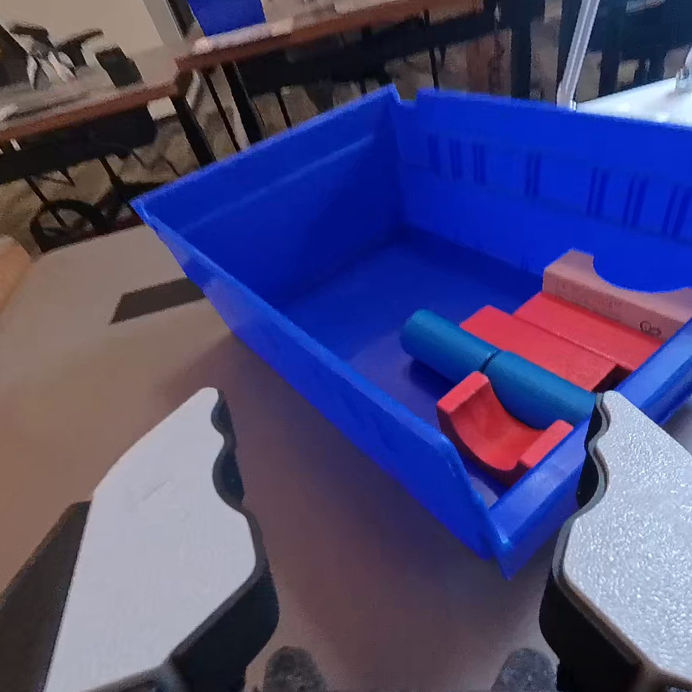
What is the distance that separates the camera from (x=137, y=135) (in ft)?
5.274

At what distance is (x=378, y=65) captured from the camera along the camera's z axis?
5.227 feet

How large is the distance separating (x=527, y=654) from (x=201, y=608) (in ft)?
0.151

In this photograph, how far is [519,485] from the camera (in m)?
0.154

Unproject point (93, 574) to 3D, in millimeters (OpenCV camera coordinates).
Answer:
(-38, 36, 72)

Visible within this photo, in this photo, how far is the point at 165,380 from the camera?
1.149 ft

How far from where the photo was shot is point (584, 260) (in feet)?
0.904

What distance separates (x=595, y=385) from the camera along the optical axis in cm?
21.8

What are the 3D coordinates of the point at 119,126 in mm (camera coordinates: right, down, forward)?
(-645, -619, 1592)

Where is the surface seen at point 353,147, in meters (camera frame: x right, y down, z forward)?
(0.010, -0.145, 0.377)

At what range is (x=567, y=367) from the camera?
0.232m

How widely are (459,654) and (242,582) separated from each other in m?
0.139

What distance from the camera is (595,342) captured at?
0.789ft

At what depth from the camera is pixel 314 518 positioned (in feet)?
0.745
